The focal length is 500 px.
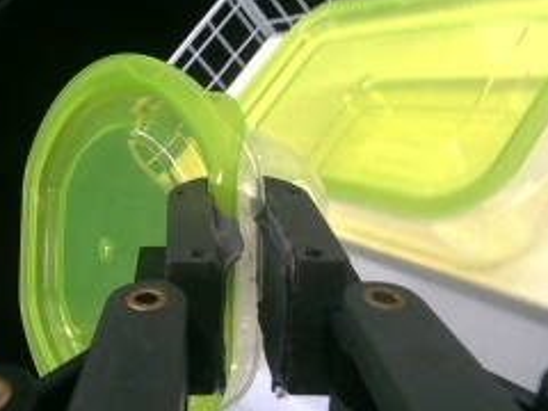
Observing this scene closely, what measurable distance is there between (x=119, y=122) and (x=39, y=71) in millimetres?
1046

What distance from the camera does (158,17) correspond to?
120.9cm

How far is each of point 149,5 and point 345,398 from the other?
1.267 m

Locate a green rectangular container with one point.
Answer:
(448, 90)

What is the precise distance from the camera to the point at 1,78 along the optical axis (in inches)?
39.88

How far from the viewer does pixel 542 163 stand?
14.1 centimetres

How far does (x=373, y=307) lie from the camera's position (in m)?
0.075

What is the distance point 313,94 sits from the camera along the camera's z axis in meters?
0.236

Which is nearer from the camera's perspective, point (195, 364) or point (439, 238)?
point (195, 364)

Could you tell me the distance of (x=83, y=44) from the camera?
110.9cm

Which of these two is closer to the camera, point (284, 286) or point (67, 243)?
point (284, 286)

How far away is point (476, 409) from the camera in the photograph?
0.057m

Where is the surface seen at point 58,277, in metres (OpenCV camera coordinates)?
(-0.092, 0.031, 0.200)

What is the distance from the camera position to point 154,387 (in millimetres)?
58

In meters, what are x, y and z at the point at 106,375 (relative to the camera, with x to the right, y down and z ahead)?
(-0.020, 0.021, 0.058)

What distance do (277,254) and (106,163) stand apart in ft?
0.392

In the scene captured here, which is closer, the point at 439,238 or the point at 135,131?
the point at 135,131

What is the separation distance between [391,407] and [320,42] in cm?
22.5
